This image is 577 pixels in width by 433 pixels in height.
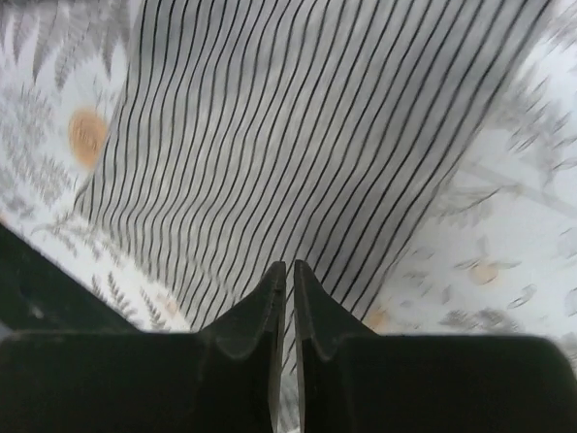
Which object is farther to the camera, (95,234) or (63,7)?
(95,234)

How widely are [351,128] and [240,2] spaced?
7.5 cm

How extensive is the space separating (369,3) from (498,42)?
0.050 meters

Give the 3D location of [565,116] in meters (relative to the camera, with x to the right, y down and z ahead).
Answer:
(0.098, -0.035, 0.132)

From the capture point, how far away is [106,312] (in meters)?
0.288

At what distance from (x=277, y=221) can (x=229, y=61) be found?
0.081 meters

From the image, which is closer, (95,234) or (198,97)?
(198,97)

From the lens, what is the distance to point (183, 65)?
192mm

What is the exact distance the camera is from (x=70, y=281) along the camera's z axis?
11.67 inches

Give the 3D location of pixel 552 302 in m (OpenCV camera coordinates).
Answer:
(0.108, 0.035, 0.152)

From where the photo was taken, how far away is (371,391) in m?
0.037

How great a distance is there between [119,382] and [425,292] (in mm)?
164

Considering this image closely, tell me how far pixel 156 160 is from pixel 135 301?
10.9 centimetres

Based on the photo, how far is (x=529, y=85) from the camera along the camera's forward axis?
13.4cm

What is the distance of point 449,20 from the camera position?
0.139m

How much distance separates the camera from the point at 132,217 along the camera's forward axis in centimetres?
24.2

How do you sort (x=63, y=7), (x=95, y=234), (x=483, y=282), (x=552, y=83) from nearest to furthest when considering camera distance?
(x=552, y=83), (x=483, y=282), (x=63, y=7), (x=95, y=234)

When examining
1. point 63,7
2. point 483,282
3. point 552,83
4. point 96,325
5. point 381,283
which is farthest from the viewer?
point 96,325

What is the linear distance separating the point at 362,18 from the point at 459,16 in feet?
0.118

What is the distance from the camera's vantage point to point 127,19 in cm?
19.9

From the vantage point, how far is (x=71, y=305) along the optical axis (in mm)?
306

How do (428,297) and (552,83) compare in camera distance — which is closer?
(552,83)

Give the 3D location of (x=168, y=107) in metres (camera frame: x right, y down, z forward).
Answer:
(-0.064, -0.058, 0.204)
